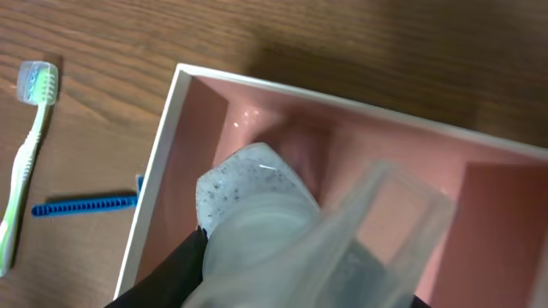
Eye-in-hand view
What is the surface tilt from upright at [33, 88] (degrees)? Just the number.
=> 87
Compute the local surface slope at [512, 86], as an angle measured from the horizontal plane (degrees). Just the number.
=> 0
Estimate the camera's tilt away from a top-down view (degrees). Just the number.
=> 7
